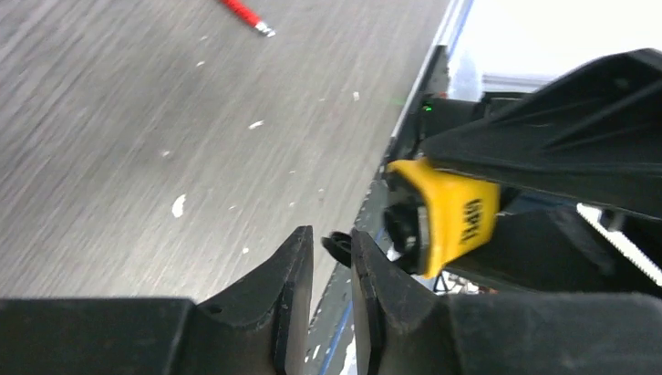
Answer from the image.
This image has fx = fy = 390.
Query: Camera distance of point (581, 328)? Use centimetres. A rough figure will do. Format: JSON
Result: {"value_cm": 3}
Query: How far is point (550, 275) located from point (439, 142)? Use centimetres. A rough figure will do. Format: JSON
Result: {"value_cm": 7}
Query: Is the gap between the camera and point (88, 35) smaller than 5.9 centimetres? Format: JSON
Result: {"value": false}
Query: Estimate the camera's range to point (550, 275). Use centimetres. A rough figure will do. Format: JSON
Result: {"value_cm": 15}
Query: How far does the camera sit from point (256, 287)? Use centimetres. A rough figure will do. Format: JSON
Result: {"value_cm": 9}
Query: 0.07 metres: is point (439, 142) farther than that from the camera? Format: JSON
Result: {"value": true}
